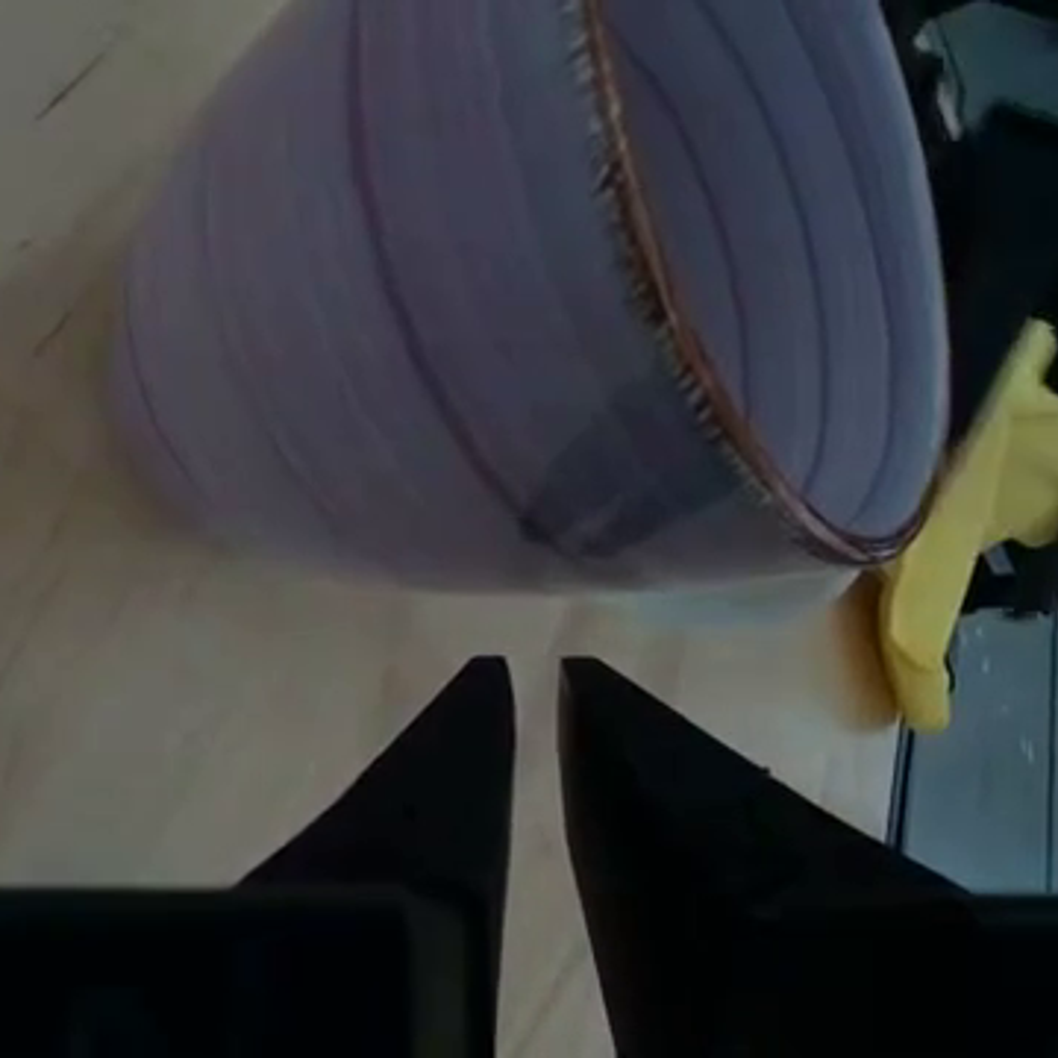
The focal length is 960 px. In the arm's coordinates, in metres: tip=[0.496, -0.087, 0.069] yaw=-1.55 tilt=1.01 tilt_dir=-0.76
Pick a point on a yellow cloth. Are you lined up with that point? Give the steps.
Yellow cloth: at (1033, 465)
Spot straight below the gripper: (201, 739)
Gap right in the image ≈ 0.306 m
Gap up in the image ≈ 0.117 m
Image right, in the arm's axes = (cos(yaw), sin(yaw)) = (cos(-1.55), sin(-1.55)) = (0.021, -1.000)
Image up, in the arm's axes = (-sin(yaw), cos(yaw)) = (1.000, 0.021)
Move = gap right × image right + gap up × image up = 0.306 × (0.021, -1.000) + 0.117 × (1.000, 0.021) = (0.123, -0.304) m
New position = tip + move = (0.496, -0.087) + (0.123, -0.304) = (0.619, -0.391) m
Length of the move = √(0.123² + (-0.304)²) = 0.328 m
Lined up (within 0.02 m)? 0.328 ≥ 0.02, so no
